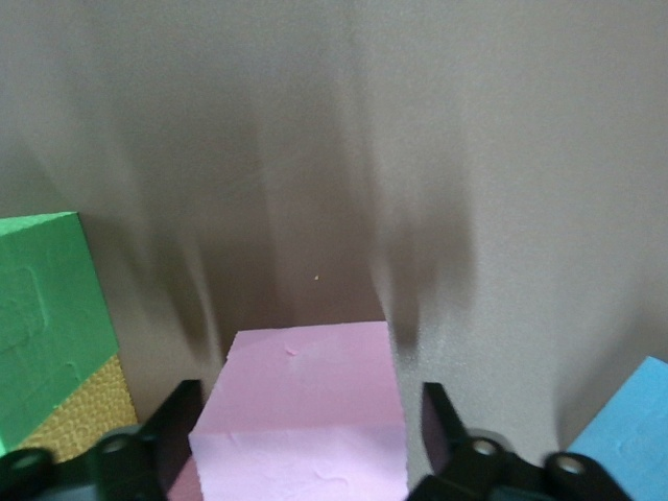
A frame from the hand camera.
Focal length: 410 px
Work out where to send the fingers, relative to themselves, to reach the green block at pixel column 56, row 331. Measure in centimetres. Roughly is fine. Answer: left by 9, up by 4, back by 2
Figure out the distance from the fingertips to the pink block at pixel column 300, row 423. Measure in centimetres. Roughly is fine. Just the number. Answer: 6
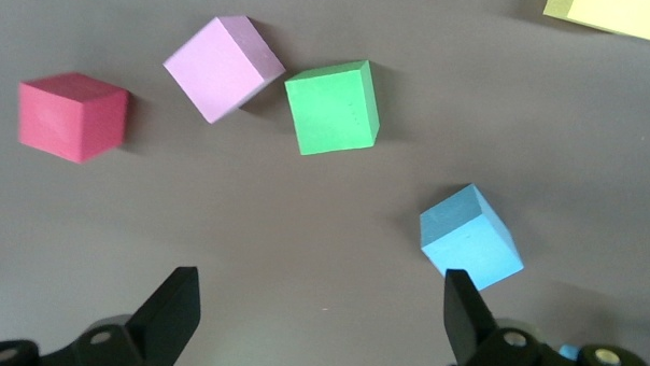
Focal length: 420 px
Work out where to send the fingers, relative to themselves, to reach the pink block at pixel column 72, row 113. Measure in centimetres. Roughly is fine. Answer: left by 23, up by 6, forward by 21
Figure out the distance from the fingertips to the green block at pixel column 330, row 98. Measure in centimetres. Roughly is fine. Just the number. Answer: 18
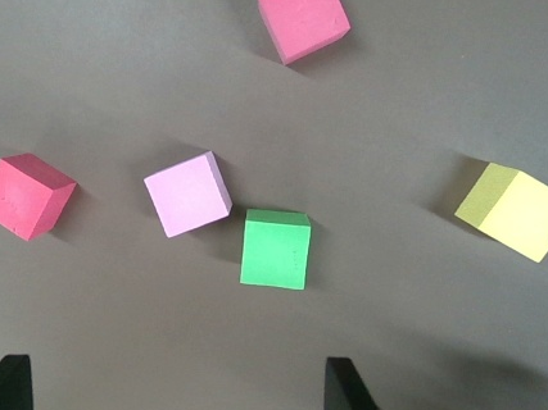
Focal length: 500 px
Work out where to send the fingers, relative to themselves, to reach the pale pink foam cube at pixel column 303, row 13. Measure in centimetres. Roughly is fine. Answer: right by 9, up by 20, forward by 28
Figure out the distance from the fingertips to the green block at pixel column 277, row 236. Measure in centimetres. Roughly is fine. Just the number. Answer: 30
